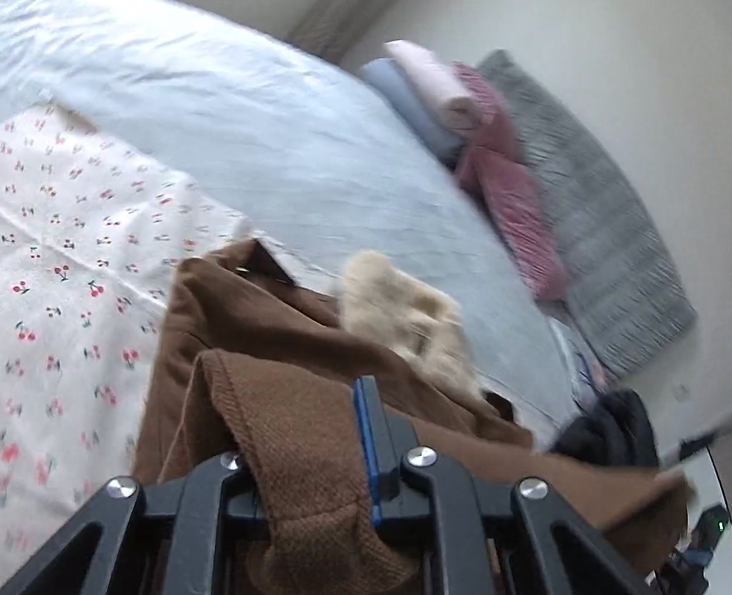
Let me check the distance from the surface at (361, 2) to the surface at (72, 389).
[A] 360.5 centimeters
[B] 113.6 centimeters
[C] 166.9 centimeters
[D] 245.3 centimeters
[D] 245.3 centimeters

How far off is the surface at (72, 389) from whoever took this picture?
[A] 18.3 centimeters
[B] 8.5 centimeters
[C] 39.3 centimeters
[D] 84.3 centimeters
[A] 18.3 centimeters

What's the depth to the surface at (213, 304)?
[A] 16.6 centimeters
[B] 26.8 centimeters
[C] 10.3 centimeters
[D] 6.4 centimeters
[B] 26.8 centimeters

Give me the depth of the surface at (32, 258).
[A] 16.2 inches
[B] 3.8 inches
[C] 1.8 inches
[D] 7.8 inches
[D] 7.8 inches

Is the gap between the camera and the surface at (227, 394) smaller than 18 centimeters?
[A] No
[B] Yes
[B] Yes

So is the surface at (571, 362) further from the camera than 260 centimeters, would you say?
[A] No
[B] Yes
[A] No

